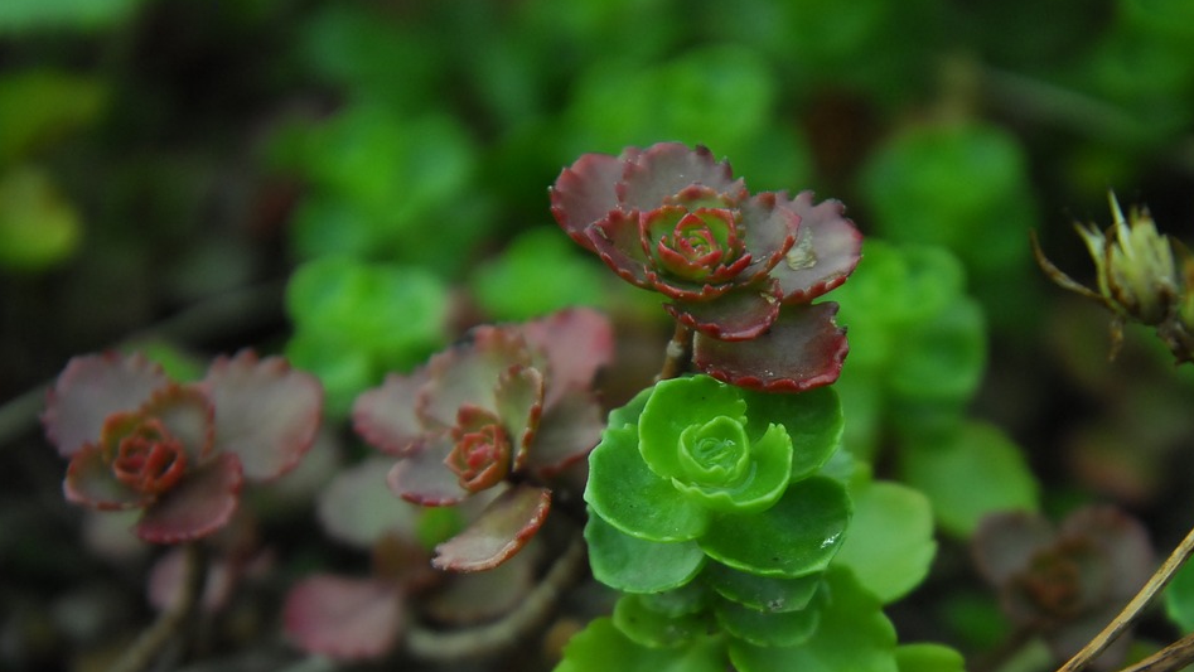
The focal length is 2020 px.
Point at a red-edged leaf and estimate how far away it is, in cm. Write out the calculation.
Position in the image: (779, 352)
Edges: (697, 368), (844, 339)
Size in pixels = sqrt((844 - 697)^2 + (368 - 339)^2) = 150 px
Physical size: about 1.4 cm
Distance = focal length * physical size / size in pixels = 2020 * 1.4 / 150 = 18.9 cm
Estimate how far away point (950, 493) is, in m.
0.254
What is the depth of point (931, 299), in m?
0.247
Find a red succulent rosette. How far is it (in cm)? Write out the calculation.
Position in the image: (718, 259)
Edges: (576, 162), (844, 343)
Size in pixels = sqrt((844 - 576)^2 + (343 - 162)^2) = 323 px
Physical size: about 3.0 cm
Distance = focal length * physical size / size in pixels = 2020 * 3.0 / 323 = 18.8 cm
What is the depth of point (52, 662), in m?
0.262
